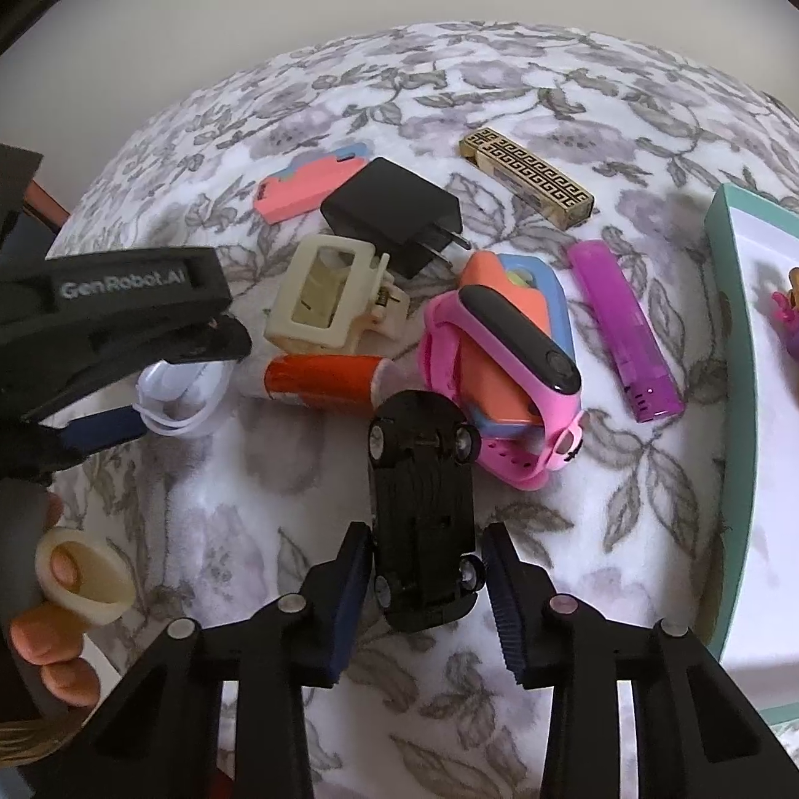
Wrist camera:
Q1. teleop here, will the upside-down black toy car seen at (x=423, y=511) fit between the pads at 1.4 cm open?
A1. No

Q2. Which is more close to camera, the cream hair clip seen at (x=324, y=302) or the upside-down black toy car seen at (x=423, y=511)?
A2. The upside-down black toy car

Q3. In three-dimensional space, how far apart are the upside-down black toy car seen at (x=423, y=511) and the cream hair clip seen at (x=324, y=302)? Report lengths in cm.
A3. Approx. 9.2 cm

